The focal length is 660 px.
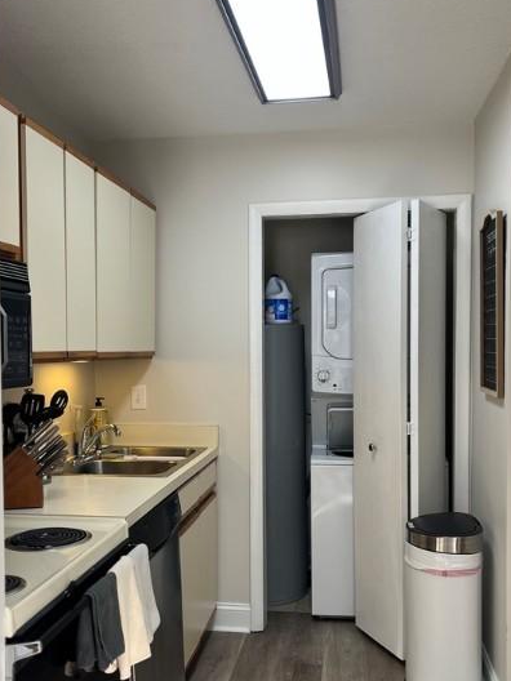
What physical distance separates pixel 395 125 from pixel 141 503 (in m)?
2.14

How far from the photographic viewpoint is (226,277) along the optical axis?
129 inches

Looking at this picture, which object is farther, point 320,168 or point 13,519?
point 320,168

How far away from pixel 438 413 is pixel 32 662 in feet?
7.34

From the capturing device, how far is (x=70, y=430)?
10.0 ft

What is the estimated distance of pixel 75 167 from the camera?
2.33 m

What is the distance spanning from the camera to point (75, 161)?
2333 mm

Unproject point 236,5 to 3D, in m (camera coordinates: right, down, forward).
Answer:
(-0.06, -0.97, 1.96)

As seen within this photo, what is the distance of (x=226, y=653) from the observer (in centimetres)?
298

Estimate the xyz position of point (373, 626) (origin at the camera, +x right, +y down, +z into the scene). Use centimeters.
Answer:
(56, 137, 309)

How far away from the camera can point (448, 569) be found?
252cm

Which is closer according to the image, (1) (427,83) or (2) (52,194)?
(2) (52,194)

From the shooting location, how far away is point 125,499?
6.77 feet

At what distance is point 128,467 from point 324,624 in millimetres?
1367

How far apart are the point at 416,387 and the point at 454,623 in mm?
982

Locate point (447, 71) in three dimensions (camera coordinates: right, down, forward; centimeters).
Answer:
(72, -101, 256)

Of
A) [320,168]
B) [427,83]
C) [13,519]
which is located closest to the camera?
[13,519]

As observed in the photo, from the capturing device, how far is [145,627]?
68.5 inches

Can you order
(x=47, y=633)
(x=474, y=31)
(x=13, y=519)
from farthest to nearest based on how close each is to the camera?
(x=474, y=31) > (x=13, y=519) > (x=47, y=633)

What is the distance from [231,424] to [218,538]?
1.89ft

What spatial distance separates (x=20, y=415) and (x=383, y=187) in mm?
1994

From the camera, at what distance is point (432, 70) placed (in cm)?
254
